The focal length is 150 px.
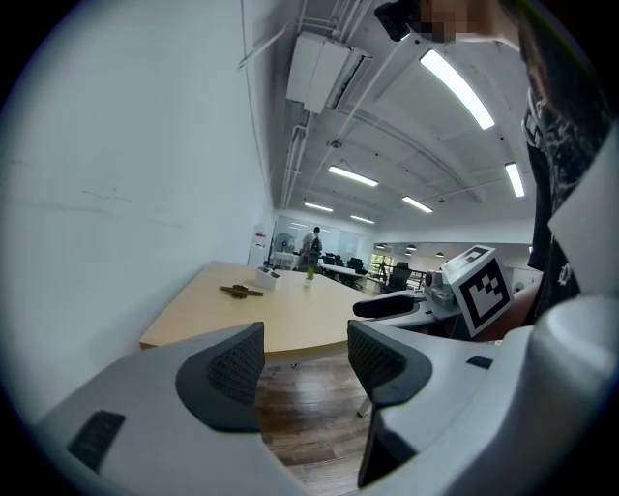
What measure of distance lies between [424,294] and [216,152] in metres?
1.218

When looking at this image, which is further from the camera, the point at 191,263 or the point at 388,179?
the point at 388,179

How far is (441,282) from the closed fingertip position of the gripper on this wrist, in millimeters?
175

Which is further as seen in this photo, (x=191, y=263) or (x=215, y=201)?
(x=215, y=201)

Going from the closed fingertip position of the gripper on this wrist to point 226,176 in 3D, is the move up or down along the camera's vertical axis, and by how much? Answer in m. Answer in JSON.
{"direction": "up", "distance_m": 0.667}

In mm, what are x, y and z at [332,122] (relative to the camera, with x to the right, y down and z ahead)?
(492, -2636, 2458)

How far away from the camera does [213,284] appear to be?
56.6 centimetres

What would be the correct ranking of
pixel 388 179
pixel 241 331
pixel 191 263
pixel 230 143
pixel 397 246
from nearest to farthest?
1. pixel 241 331
2. pixel 191 263
3. pixel 230 143
4. pixel 388 179
5. pixel 397 246

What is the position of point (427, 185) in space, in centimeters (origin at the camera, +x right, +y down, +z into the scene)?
(369.9, -198.4, 358.1)

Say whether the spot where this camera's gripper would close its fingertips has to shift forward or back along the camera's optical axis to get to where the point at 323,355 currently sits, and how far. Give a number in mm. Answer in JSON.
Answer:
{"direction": "forward", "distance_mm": 221}

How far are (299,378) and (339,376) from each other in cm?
35.4

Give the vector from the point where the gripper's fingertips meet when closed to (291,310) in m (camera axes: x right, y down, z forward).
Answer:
(-0.069, 0.167, 0.395)

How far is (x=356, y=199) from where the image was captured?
5.607 meters

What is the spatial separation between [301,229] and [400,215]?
3993mm

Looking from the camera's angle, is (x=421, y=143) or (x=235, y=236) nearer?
(x=235, y=236)

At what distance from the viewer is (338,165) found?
395.4 centimetres

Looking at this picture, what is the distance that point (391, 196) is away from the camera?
16.096 feet

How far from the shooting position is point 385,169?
359.0 centimetres

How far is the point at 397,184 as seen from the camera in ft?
13.663

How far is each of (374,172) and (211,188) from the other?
14.685 feet

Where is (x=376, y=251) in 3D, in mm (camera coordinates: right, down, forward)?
(2614, 74, 5311)

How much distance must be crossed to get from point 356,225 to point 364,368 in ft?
18.881

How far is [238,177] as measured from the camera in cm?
135.4

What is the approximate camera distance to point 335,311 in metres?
0.562

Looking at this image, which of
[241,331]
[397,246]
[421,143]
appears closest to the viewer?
[241,331]

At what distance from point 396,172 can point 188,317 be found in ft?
16.359

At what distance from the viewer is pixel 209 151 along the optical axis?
69.7cm
